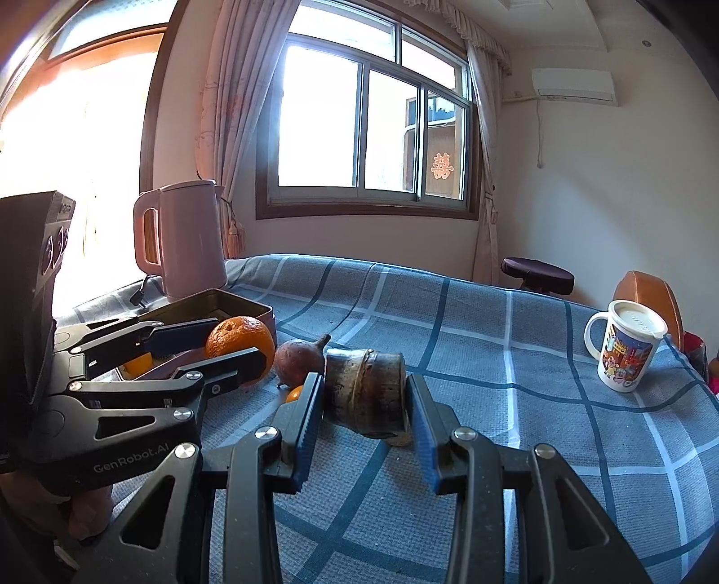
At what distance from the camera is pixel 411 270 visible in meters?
0.451

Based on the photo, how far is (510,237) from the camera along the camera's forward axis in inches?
87.38

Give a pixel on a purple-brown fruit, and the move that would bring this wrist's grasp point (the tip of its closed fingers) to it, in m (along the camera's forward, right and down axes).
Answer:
[298,358], offset (0.111, -0.058, 0.007)

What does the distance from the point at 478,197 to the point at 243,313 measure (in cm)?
229.6

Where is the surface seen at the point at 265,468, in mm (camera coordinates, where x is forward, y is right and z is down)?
(65, -27, 45)

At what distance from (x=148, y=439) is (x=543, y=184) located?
265.1 centimetres

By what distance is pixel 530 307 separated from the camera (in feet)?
1.176

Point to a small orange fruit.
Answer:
(295, 394)

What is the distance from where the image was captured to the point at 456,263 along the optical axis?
214.7 cm

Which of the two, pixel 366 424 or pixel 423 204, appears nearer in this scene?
pixel 366 424

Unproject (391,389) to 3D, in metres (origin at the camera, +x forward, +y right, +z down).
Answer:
(0.106, 0.011, 0.032)

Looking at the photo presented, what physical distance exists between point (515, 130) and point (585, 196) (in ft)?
2.871

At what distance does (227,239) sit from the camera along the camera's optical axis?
3.300 ft

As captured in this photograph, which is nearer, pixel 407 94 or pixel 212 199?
pixel 212 199

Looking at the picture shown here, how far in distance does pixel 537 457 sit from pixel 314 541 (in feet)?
0.448

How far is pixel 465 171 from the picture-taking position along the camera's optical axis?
1.971 m

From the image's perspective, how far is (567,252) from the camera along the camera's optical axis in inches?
71.51

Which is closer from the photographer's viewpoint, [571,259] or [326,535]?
[326,535]

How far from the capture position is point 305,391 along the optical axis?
0.100 meters
